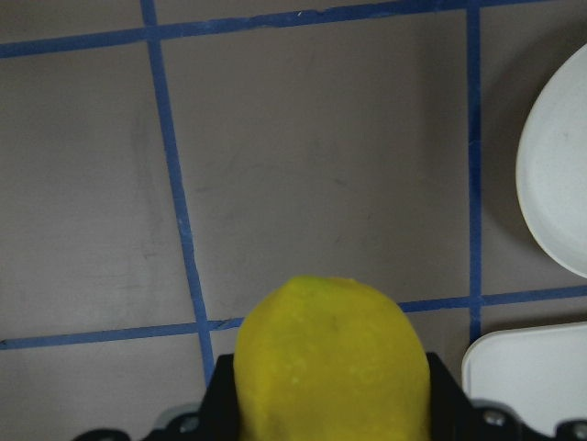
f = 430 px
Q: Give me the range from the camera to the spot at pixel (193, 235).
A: around 0.350 meters
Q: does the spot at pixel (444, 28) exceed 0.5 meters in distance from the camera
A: no
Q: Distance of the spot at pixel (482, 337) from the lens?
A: around 0.374 meters
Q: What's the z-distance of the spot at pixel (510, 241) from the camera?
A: around 0.356 meters
